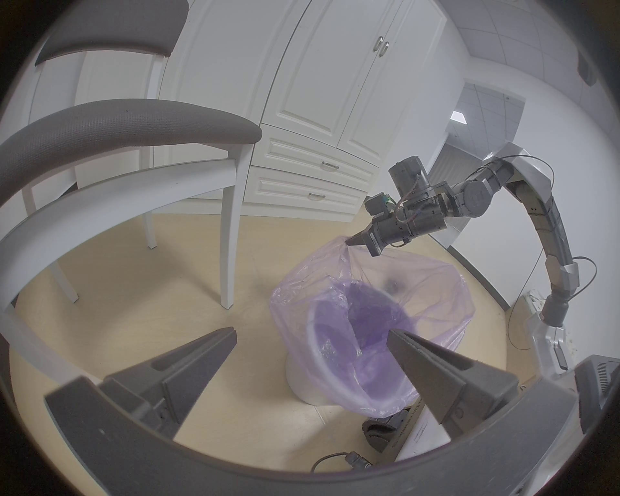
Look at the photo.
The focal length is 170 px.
sensor-to-surface at (274, 103) distance: 522 millimeters
shallower of the surface at (171, 136) and the surface at (327, 210): the surface at (171, 136)
the surface at (260, 194) range from camera: 779 millimeters
the surface at (271, 111) distance to camera: 539 millimeters
the surface at (289, 206) distance to camera: 915 millimeters
the surface at (290, 95) depth from viewpoint: 520 millimeters
d(the surface at (260, 194), the surface at (289, 206)): 192 millimeters
line length the surface at (274, 103) to the surface at (271, 111): 32 millimeters
